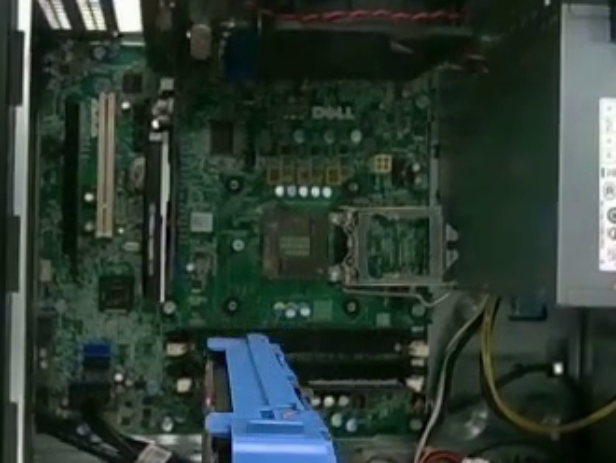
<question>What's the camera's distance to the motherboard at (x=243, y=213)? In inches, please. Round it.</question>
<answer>18in</answer>
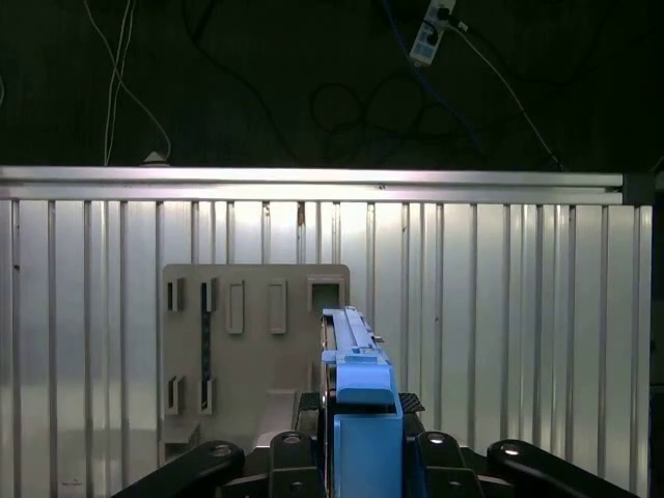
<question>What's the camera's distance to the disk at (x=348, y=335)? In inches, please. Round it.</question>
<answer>7in</answer>
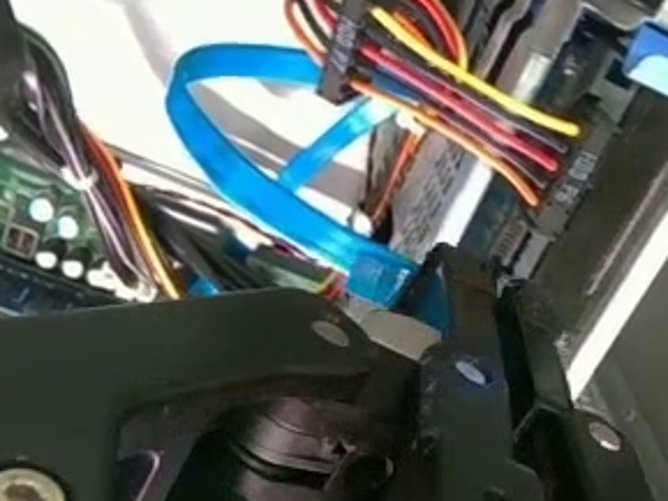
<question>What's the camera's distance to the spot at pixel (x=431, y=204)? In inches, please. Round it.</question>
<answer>9in</answer>
